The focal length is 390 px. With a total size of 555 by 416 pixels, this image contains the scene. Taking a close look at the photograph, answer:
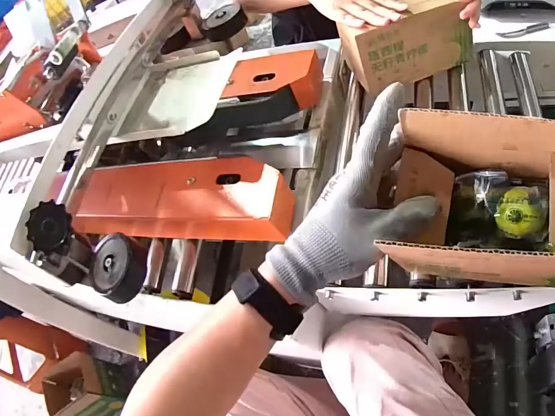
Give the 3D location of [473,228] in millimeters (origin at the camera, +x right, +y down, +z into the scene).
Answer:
(174, 19, 317)

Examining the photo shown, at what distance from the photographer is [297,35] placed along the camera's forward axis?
87.8 cm

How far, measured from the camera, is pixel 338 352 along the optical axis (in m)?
0.485

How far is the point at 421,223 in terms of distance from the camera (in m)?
0.295

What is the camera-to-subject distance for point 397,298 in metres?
0.411

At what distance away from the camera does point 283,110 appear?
0.608 metres

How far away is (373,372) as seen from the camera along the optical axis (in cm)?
45.0

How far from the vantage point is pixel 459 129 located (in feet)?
0.908

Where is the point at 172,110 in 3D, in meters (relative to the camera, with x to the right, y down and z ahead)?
(-0.145, -0.123, 0.493)

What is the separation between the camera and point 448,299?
38.6 cm

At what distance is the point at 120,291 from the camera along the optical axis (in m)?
0.425

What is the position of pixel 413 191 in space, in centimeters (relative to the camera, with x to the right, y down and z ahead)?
(11.5, -1.4, 31.6)

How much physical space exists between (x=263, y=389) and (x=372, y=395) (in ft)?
0.712
